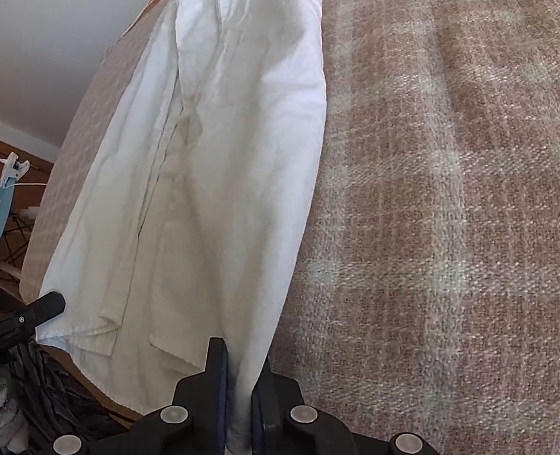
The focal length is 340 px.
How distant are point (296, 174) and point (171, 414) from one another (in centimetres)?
9.0

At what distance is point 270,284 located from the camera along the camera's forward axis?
113mm

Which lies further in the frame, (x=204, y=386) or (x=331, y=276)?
(x=331, y=276)

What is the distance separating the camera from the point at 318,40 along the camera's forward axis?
14.9 centimetres

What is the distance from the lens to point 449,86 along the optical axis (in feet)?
0.369

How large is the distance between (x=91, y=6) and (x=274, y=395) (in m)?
1.005

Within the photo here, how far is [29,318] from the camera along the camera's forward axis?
190 millimetres

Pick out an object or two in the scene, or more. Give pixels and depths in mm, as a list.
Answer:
- beige plaid blanket (506, 204): 91 mm
- white shirt (227, 121): 151 mm

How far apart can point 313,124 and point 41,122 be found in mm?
1717

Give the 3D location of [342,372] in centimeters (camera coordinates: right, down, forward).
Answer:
(2.2, 4.7, 10.6)

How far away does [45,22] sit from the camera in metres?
0.715

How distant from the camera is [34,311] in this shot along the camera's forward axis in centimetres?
19.3

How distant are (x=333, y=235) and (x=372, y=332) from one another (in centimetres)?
3.8

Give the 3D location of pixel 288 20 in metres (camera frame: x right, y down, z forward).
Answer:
(0.008, -0.106, 0.154)

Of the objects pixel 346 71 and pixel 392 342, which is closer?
pixel 392 342

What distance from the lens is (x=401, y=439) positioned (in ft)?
0.202

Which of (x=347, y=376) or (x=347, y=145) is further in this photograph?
(x=347, y=145)

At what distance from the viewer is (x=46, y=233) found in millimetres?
415
